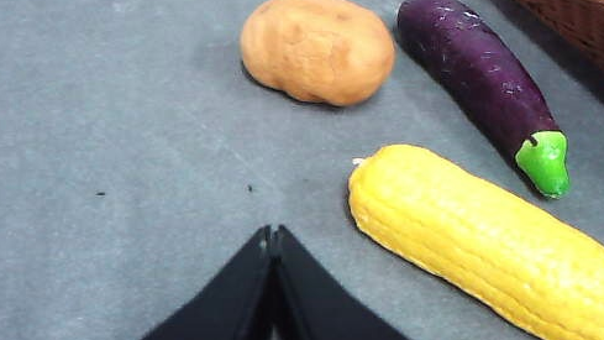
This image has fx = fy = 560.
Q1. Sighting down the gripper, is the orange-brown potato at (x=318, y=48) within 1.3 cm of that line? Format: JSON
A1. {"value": false}

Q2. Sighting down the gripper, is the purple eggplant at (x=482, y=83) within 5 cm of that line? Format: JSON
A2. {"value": false}

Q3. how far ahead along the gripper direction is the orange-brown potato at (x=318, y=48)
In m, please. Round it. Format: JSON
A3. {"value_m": 0.18}

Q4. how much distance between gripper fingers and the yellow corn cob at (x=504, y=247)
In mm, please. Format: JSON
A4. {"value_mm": 118}

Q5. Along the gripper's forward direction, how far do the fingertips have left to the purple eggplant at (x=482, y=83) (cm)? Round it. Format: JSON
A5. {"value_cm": 19}

